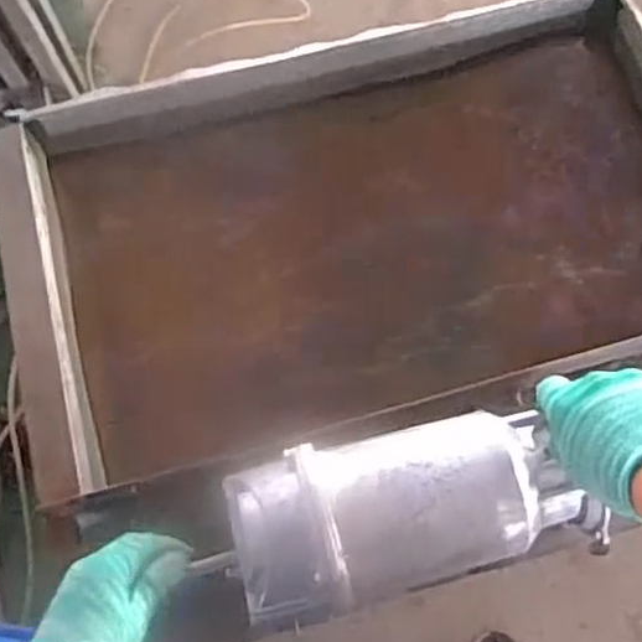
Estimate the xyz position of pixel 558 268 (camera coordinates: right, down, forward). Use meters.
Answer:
(0.279, -0.061, 0.952)

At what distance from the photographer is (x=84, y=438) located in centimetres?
82.6

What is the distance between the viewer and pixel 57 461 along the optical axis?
30.89 inches

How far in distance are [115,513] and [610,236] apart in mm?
623

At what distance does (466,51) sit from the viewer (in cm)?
95.6

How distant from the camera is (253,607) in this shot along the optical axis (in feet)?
2.057

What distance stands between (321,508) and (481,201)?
19.06 inches

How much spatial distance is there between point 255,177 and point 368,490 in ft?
1.522

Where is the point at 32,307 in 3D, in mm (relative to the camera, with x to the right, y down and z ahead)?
(-291, -13, 843)

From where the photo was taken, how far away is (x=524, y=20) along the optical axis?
0.960 m

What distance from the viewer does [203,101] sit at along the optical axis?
957 mm

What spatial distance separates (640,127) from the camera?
0.943 meters

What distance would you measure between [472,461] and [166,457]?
0.378 meters

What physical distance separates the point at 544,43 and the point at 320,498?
63.4 cm

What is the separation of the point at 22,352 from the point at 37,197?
0.185m

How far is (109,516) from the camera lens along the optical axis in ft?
2.479

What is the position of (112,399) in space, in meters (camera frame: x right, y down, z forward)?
(-0.244, 0.093, 0.972)

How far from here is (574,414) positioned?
54.0 cm
